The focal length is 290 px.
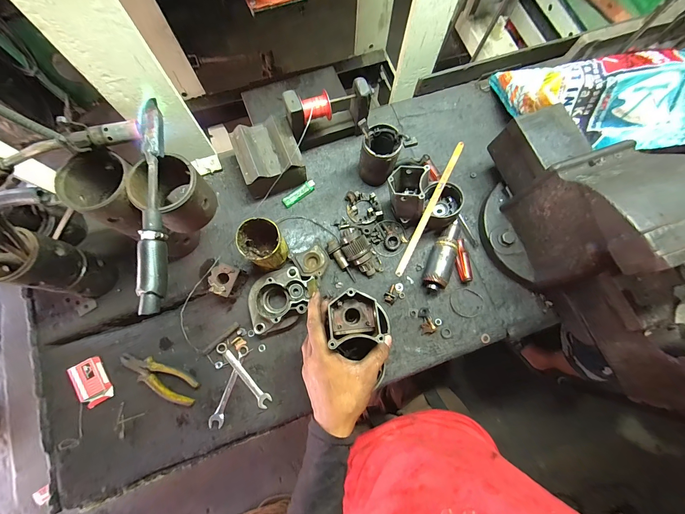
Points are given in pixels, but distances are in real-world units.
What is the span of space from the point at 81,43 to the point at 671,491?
2370mm

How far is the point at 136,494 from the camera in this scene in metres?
1.158

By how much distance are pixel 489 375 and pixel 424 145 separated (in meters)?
1.225

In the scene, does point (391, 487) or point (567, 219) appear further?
point (567, 219)

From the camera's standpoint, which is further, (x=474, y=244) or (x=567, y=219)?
(x=474, y=244)

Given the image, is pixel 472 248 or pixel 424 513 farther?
pixel 472 248

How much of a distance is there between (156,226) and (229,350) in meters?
0.292

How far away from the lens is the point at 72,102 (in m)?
1.553

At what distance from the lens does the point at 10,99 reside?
1.412 metres

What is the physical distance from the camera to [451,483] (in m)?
0.344

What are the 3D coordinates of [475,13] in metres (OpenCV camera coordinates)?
(0.410, -0.752, 0.889)

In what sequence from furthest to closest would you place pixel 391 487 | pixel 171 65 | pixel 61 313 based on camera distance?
pixel 171 65 → pixel 61 313 → pixel 391 487

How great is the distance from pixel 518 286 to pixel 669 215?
0.261 meters

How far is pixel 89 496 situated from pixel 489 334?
76.0 centimetres

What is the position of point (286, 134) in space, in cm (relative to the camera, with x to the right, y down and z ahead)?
(-11.2, -24.3, 57.2)

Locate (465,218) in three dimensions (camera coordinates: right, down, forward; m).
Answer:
(0.272, -0.086, 0.637)

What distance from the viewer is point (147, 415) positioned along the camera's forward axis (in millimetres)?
534

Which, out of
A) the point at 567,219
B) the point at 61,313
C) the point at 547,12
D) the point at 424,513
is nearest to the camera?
the point at 424,513

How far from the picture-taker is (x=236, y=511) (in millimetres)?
1212

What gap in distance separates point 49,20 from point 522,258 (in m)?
0.894

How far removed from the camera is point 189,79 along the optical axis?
2.946 feet

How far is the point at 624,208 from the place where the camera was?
0.359 m

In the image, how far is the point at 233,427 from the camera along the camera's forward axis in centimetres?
52.2
